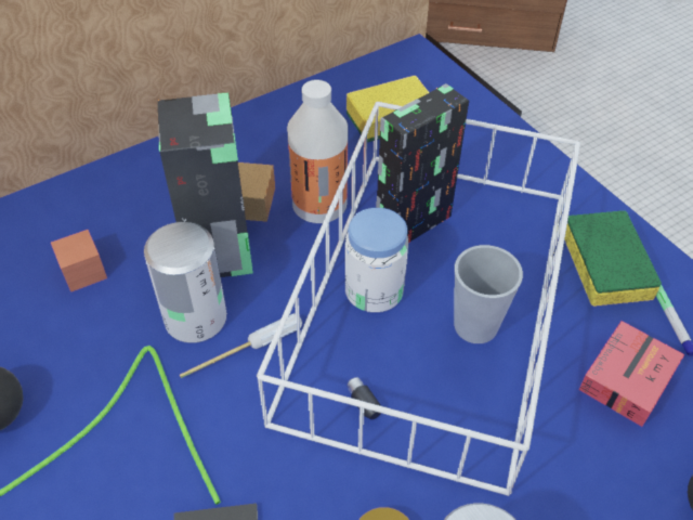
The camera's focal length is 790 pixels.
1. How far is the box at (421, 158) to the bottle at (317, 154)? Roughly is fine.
11 centimetres
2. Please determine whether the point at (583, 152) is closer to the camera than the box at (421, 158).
No
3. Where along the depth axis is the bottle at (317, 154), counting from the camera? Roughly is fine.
86 centimetres
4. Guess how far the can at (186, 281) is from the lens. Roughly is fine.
75 centimetres
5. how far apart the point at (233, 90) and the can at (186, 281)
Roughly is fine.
40 centimetres
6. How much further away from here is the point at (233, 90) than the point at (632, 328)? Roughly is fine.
25 centimetres
